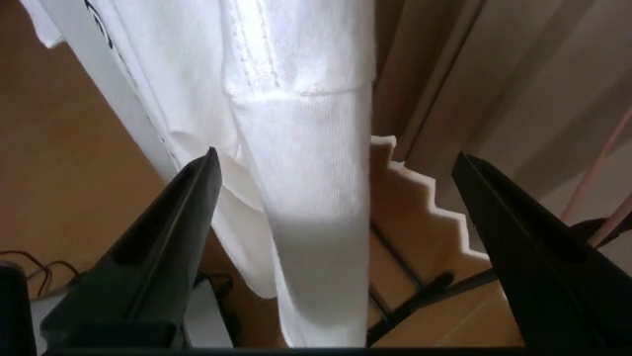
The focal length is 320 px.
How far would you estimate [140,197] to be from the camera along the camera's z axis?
1.19m

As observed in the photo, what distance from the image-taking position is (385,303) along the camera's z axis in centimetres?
105.7

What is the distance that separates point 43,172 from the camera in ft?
4.01

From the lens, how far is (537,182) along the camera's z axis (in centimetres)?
82.1

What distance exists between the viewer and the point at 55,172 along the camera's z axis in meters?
1.22

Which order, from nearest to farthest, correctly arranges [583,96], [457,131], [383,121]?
[583,96]
[457,131]
[383,121]

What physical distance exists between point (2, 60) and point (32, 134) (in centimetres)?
51.0

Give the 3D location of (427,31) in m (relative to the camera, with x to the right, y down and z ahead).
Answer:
(0.304, -0.399, 0.846)

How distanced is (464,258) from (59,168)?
1.58 m

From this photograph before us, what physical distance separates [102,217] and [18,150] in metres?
0.50

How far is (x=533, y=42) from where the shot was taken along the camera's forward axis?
25.34 inches

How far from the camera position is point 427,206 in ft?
3.94

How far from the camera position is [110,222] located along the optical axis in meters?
1.15

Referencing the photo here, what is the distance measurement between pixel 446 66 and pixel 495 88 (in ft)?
0.49

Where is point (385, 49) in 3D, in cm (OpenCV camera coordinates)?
(23.1, -41.9, 102.1)

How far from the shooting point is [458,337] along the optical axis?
3.341ft

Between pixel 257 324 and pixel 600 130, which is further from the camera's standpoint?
pixel 257 324

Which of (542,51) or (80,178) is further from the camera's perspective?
(80,178)

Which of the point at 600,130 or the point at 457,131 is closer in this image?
the point at 600,130

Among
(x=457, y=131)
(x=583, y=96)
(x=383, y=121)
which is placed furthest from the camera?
(x=383, y=121)

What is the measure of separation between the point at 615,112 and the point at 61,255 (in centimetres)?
158.3

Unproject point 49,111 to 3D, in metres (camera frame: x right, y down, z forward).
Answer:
(-1.148, -0.295, 1.346)

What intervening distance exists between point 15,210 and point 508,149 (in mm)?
1676
